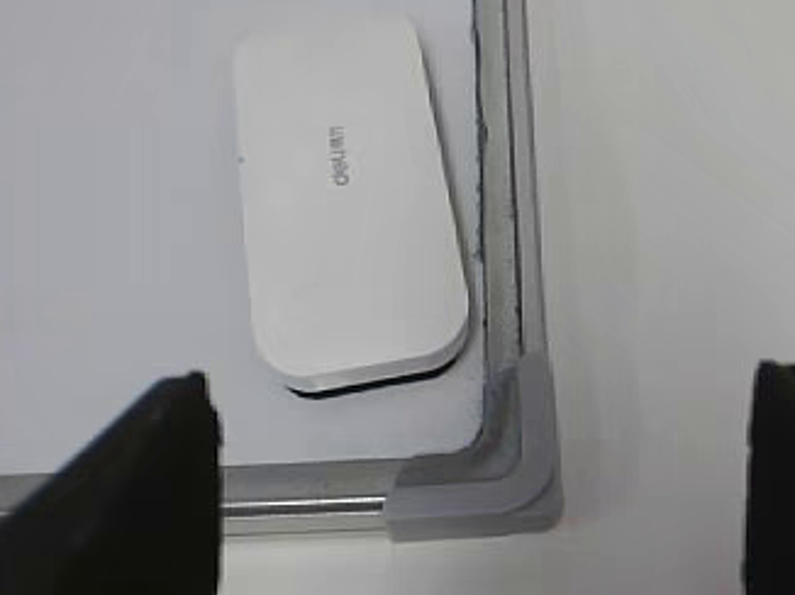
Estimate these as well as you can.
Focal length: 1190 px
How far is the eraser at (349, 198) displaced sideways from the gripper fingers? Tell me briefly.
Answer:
Roughly 1.4 inches left.
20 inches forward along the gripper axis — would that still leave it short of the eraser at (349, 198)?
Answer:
no
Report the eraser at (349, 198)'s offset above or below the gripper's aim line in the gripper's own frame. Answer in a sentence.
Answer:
You'd move 3.2 inches down.
